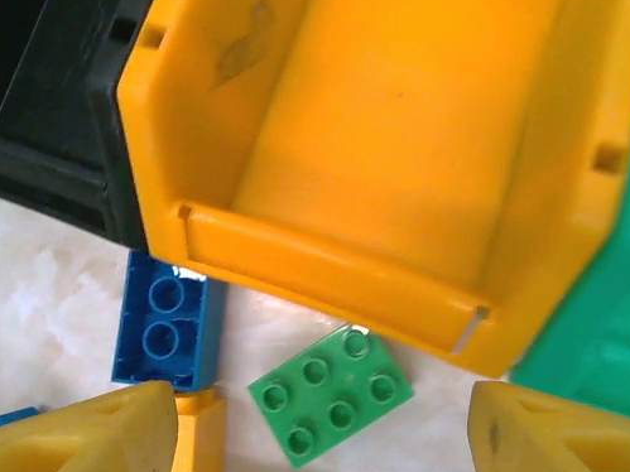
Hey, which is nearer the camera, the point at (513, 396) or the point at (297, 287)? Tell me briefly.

The point at (513, 396), by the look of it.

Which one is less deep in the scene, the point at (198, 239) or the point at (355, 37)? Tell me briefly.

The point at (198, 239), by the look of it.

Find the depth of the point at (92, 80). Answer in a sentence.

Its depth is about 13.1 centimetres.

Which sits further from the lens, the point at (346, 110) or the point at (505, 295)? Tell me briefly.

The point at (346, 110), I'd say.

